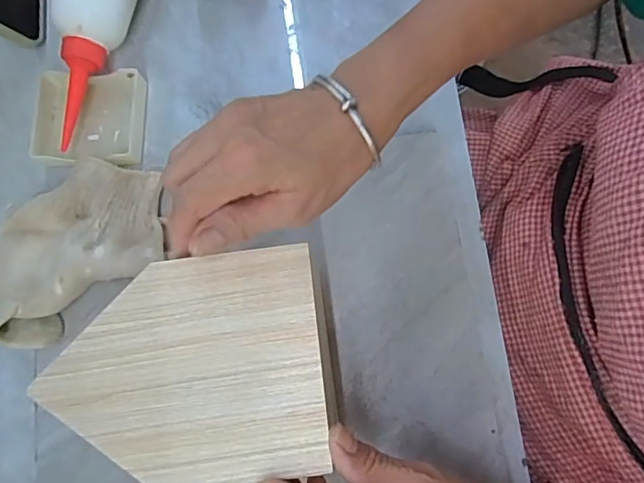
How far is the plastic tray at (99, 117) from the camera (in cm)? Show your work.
Opposite edges: (35, 117), (145, 117)
Real size: about 8.3 cm
Apparent size = 145 - 35 = 110 px
Focal length: about 520 px
Depth = focal length * real size / apparent size = 520 * 8.3 / 110 = 39.2 cm
